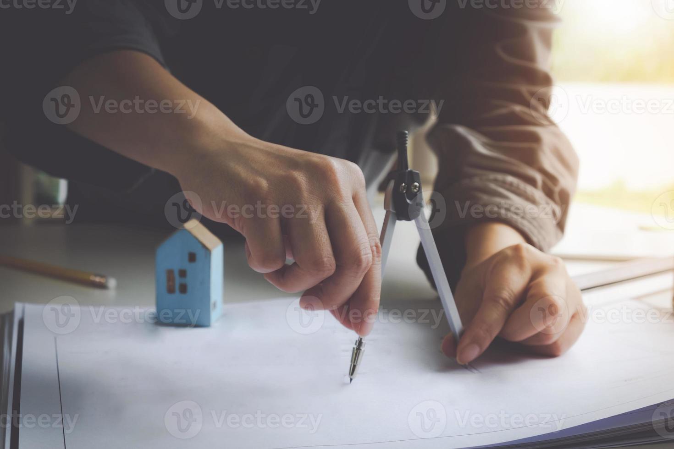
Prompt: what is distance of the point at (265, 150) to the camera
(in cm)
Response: 34.2 centimeters

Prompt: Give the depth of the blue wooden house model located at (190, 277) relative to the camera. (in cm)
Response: 42.4 centimeters

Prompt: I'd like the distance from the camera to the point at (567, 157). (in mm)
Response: 542 millimeters

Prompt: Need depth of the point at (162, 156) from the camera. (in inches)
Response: 14.8 inches

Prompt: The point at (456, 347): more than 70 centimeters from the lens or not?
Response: no

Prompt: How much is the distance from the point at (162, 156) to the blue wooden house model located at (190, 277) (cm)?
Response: 7.9 centimeters

